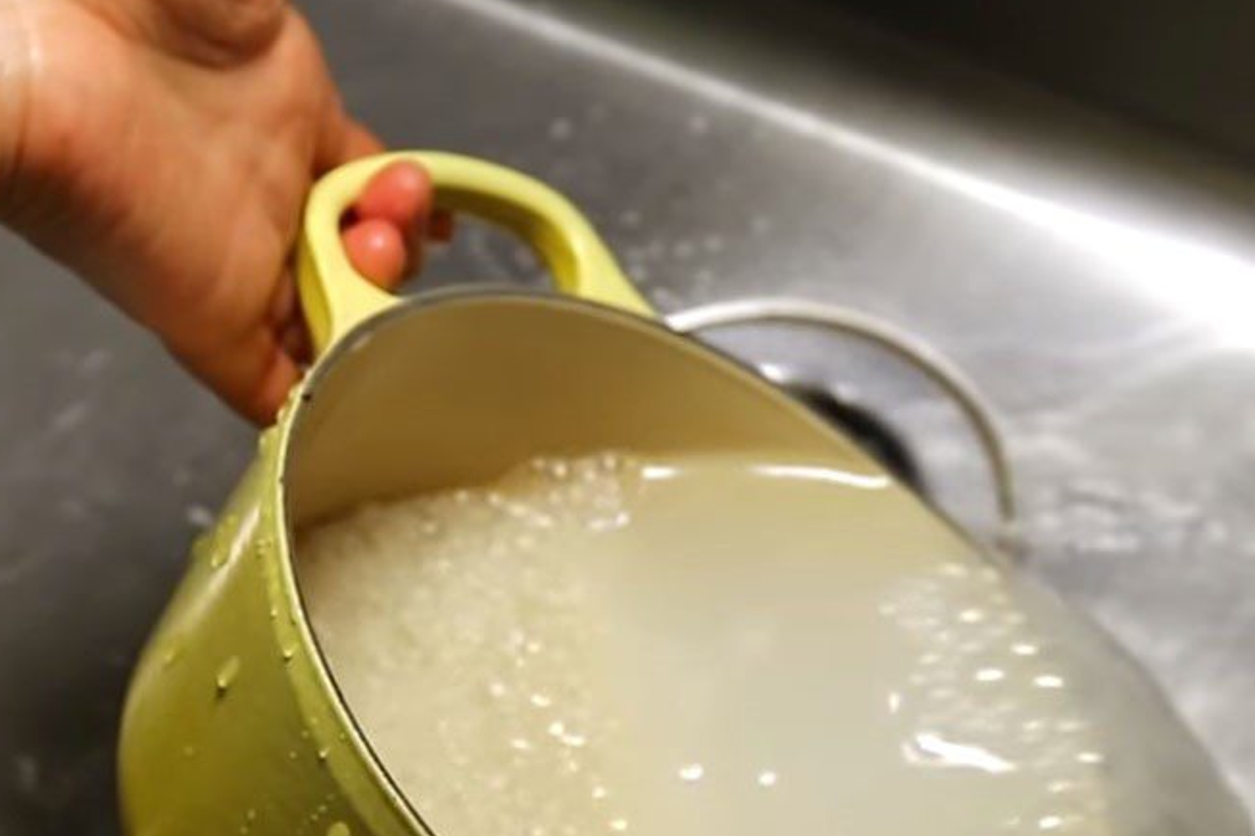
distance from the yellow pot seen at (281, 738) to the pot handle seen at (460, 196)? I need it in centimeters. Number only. 18.8
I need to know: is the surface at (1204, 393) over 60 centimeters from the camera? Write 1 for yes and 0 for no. 1
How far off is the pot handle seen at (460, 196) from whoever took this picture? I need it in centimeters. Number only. 79.4
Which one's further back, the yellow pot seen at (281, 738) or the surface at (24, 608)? surface at (24, 608)
